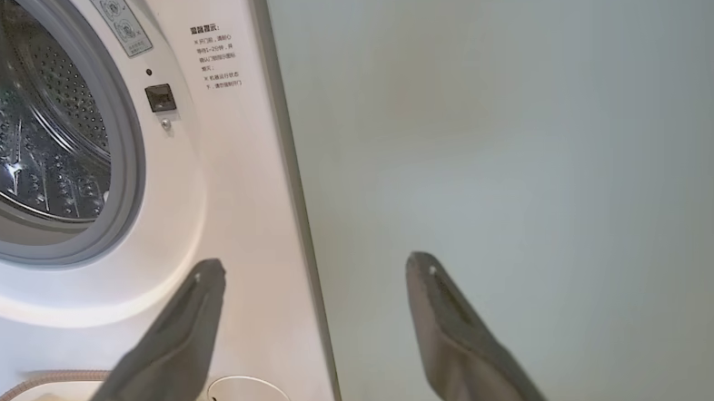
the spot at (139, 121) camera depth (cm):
37.8
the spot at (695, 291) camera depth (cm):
42.8
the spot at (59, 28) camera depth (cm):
33.7
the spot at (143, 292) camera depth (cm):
48.2
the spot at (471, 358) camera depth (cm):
7.8
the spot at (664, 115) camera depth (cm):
34.6
